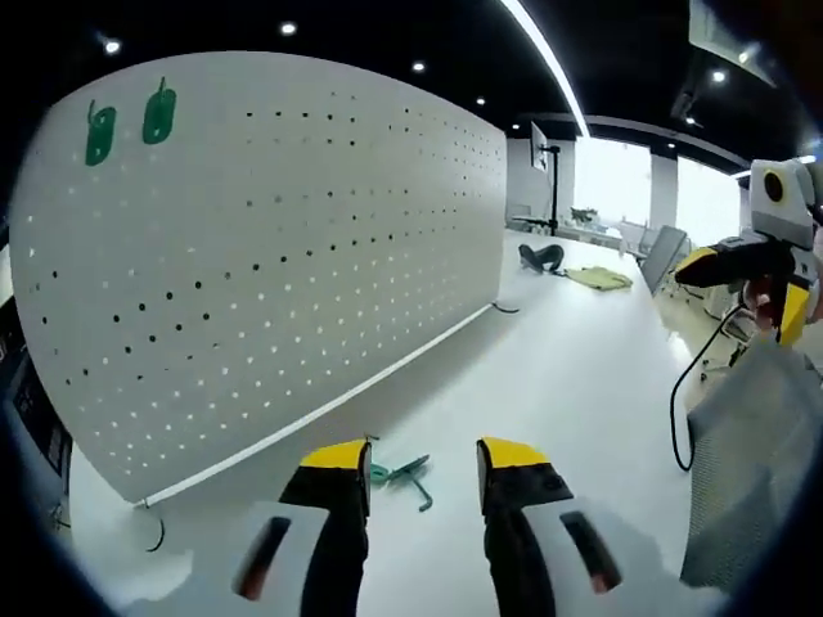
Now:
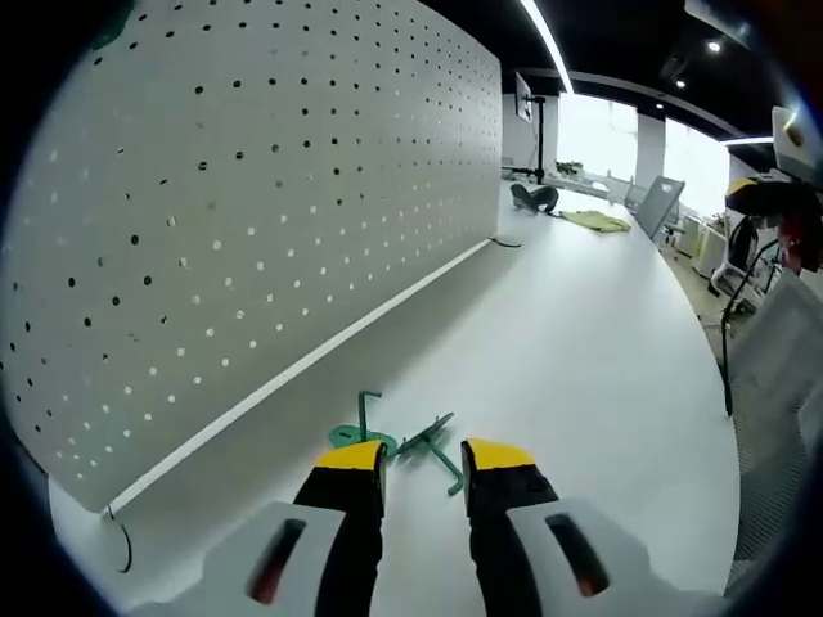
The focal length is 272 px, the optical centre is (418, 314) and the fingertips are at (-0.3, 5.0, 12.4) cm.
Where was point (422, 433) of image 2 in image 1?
[405, 467]
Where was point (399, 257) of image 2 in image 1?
[391, 319]
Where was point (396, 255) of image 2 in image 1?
[389, 317]
